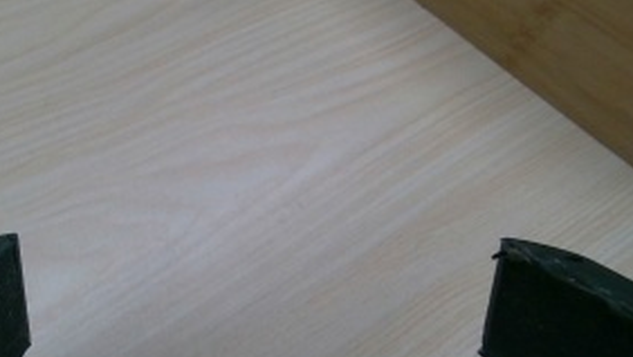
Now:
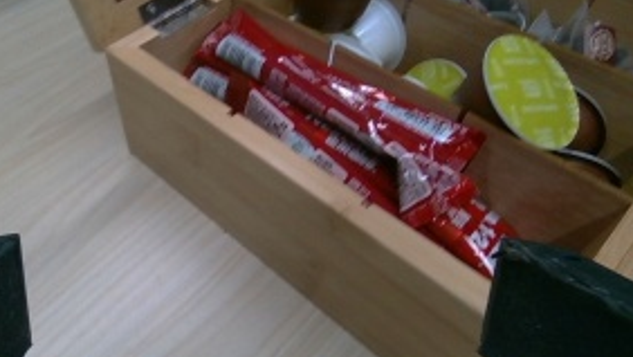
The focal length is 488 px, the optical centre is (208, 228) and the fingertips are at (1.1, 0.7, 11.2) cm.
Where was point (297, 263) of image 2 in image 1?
[517, 16]
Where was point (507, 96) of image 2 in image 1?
out of view
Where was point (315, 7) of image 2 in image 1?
out of view
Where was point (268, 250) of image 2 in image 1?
[477, 14]
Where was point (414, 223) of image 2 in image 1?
out of view
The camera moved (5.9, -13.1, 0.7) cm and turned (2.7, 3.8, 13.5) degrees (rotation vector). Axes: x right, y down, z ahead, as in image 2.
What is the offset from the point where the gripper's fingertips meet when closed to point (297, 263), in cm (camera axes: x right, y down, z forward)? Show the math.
In image 1: (517, 16)
Lens distortion: small
Without the rotation = (517, 16) rotated by (-2.7, -3.8, -13.5) degrees = (416, -9)
Parallax in y = -9 - 263 = -272 px
Pixels from centre = -9 - 228 = -237 px
Depth = (focal length * move down - pixels from centre * move ahead) / parallax = (488 * (-13.1) - (-237) * 0.7) / (-272) = (-6392.8 - (-165.9)) / (-272) = -6226.9 / (-272) = 22.9 cm
Right of the camera = (x - centre x) * depth / focal length = (297 - 208) * 22.9 / 488 = 4.2 cm
Down from the camera = (y - centre y) * depth / focal length = (263 - 228) * 22.9 / 488 = 1.6 cm
From the fingertips = (right, down, depth) - fingertips = (4.2, 1.6, 22.9) - (1.1, 0.7, 11.2) = (3.1, 0.9, 11.7) cm
Between the fingers? no
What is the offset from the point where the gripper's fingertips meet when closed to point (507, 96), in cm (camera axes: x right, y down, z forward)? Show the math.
In image 1: out of view, so can't triangulate
Depth by eye: about 19.5 cm
Right of the camera: about 12.1 cm
Down from the camera: about -5.3 cm
From the fingertips = (right, down, depth) - fingertips = (12.1, -5.3, 19.5) - (1.1, 0.7, 11.2) = (11.0, -6.0, 8.3) cm
Between the fingers? no
